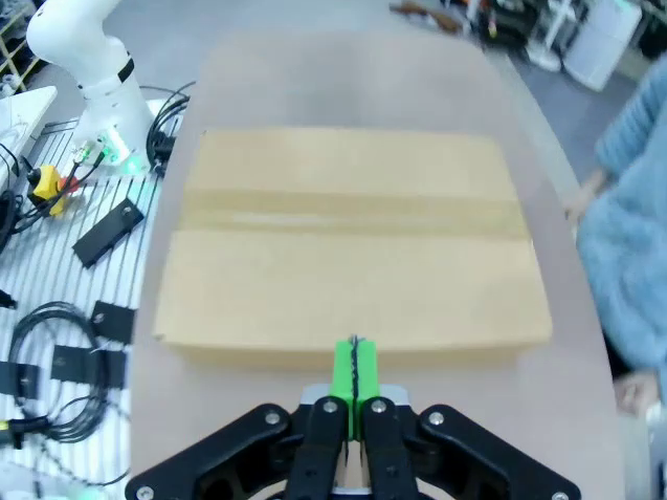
> I'd like to know which is nearer the camera: the spot at pixel [330, 471] or the spot at pixel [536, 216].
It looks like the spot at pixel [330, 471] is nearer.
> Range to the spot at pixel [279, 261]?
Close to 326 mm.
> How far off is the spot at pixel [372, 286] from the spot at pixel [279, 261]?
84 mm
> Compared with the spot at pixel [413, 321], is the spot at pixel [232, 58] closer to the camera? Yes or no?
No
> 200 mm: is the spot at pixel [237, 240] farther than that from the camera? Yes or no?
Yes
> Tell me the distance from the viewpoint to the spot at pixel [372, 286].
Depth: 319 mm.
> Compute the norm of the vector from the spot at pixel [237, 240] to the spot at pixel [413, 321].
Just about 171 mm.
